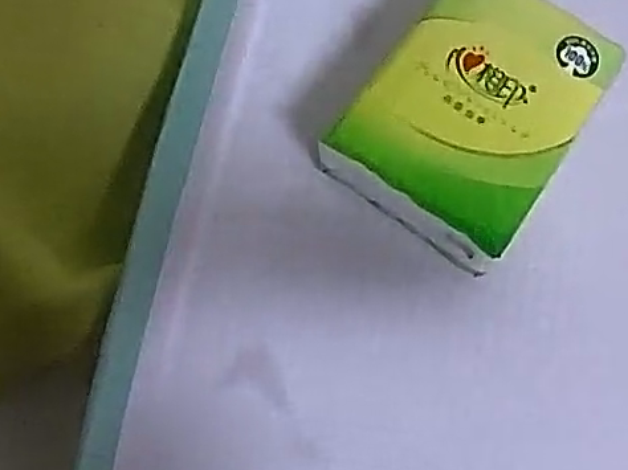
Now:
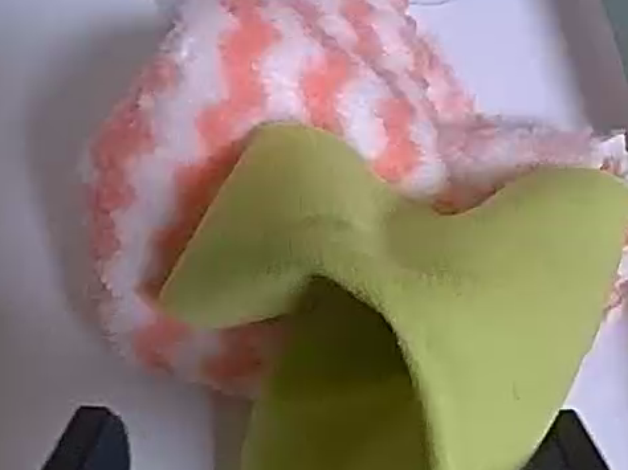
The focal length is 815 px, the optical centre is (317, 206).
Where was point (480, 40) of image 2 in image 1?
out of view
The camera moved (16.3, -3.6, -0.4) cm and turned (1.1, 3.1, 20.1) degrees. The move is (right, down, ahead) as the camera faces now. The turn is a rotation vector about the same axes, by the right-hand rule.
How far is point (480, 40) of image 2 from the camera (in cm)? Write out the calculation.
Same point in image 1: out of view, so can't triangulate
Depth by eye ≈ 21.5 cm
